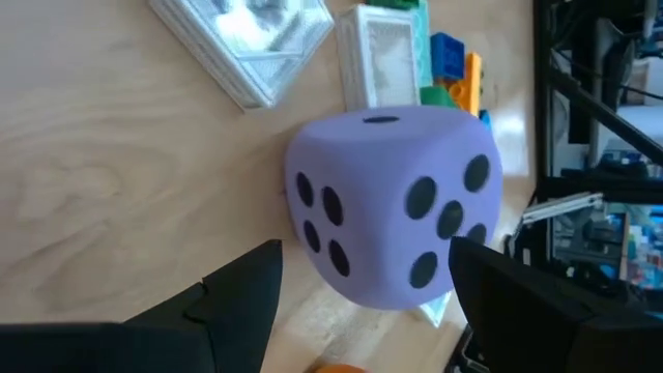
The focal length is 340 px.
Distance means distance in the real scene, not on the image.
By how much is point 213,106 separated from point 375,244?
3.64 inches

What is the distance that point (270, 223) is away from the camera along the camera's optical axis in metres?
0.177

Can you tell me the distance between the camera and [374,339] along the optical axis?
0.862ft

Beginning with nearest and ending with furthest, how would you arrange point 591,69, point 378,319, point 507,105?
point 378,319 < point 507,105 < point 591,69

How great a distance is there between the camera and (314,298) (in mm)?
207

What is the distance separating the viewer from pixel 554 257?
75.8cm

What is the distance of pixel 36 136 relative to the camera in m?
0.105

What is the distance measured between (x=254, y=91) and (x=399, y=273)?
0.312 ft

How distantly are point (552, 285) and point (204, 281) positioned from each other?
0.248 ft

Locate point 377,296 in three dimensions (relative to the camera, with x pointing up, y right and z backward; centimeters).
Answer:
(-4.2, 1.7, -13.3)

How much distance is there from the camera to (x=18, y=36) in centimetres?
10.0

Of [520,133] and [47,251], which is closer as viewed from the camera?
[47,251]

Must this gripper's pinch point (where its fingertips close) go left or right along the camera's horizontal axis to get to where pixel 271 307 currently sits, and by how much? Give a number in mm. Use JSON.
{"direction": "left", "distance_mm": 27}

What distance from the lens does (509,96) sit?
0.485 meters

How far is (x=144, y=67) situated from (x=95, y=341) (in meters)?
0.120

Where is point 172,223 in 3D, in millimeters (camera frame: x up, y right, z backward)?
(-14, -67, -139)

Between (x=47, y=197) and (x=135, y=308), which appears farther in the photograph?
(x=135, y=308)

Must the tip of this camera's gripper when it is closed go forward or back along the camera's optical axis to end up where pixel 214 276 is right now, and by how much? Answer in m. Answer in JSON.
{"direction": "back", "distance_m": 0.032}

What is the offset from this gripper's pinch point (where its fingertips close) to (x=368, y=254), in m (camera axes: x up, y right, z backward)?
(-0.005, 0.002, -0.015)

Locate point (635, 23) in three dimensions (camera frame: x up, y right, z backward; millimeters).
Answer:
(426, 770, -851)

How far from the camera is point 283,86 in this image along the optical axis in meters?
0.152

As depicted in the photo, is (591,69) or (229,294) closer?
(229,294)

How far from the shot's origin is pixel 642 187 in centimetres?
57.4

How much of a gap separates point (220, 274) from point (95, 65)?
0.298ft

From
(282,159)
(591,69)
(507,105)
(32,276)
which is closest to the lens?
(32,276)

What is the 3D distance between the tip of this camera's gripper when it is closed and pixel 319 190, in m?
0.042
